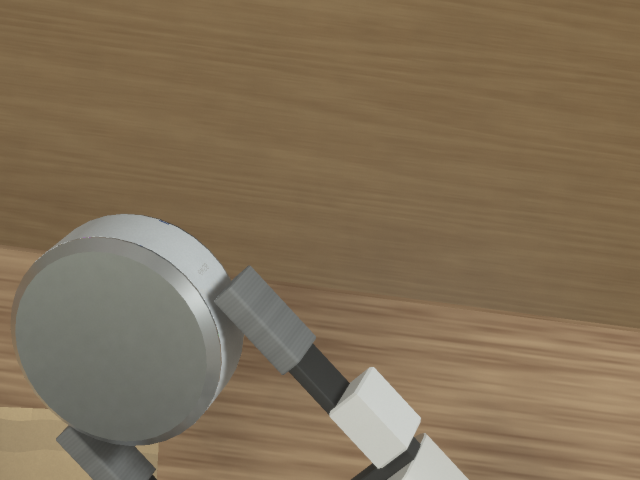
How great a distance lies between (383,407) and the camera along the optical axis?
22.97 inches

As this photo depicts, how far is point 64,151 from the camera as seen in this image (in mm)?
1655

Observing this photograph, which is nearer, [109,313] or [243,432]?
[109,313]

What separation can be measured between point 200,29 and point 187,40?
1.8cm

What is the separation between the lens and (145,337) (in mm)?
586

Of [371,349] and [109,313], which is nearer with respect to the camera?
[109,313]

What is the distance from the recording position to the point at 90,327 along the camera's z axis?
59.1 cm

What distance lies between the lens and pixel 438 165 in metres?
1.67

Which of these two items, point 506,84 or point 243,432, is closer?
point 243,432

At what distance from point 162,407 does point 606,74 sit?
3.884ft

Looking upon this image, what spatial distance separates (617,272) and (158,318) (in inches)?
45.06

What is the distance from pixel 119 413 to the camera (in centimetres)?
60.1

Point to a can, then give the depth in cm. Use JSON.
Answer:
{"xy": [125, 329], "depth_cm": 58.7}

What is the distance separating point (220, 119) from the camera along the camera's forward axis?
5.473ft

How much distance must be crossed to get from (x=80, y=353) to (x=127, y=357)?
0.062 feet

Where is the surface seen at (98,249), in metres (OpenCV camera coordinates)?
(-0.081, 0.003, 0.579)

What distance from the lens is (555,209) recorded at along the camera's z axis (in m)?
1.67

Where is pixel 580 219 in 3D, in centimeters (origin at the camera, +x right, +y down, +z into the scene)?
(27.4, -2.2, 167.1)
